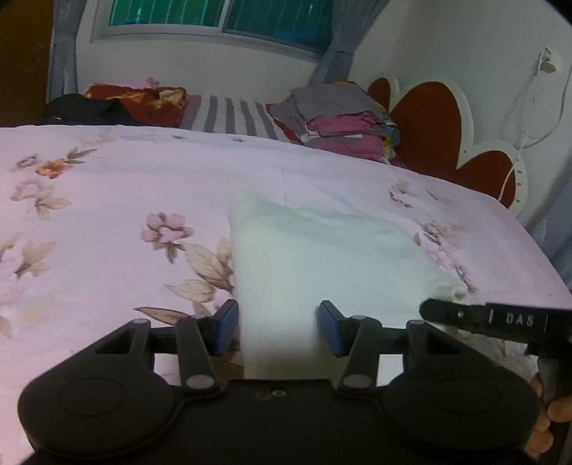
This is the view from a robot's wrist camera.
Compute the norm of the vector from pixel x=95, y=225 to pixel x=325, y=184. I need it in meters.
0.31 m.
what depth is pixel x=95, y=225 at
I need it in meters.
0.21 m.
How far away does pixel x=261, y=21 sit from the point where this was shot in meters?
1.32 m.
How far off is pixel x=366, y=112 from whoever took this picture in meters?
1.22 m.
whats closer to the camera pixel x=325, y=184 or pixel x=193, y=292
Pixel x=193, y=292.
